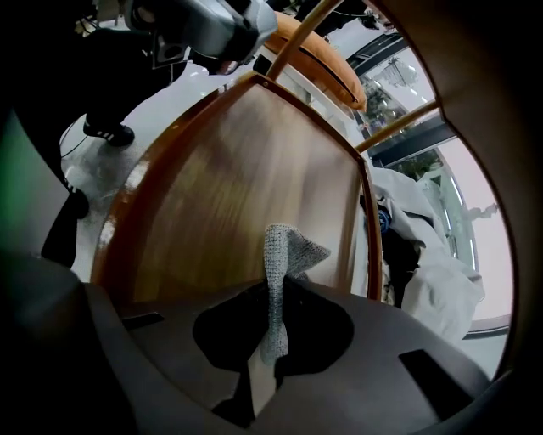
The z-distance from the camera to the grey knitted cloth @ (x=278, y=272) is 9.6 cm.
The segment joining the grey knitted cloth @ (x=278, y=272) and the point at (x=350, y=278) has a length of 16.0 cm.
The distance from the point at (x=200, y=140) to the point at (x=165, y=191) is 5.2 cm.
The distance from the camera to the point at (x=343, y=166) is 21.5 cm.
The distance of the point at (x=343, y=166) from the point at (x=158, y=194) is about 26.5 cm.
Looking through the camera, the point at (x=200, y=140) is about 9.0 cm away.
